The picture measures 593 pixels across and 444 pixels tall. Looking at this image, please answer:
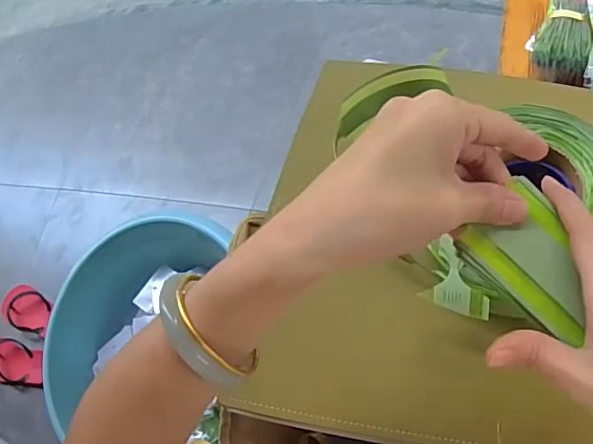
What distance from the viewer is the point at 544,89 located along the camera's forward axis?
494 millimetres

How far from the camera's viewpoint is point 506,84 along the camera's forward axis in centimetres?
51.5

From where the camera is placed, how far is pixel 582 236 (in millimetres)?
233

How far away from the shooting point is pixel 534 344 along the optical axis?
229 mm

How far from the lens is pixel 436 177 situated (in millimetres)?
222

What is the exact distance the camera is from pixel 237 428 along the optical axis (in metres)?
0.47

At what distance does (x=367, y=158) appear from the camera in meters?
0.22
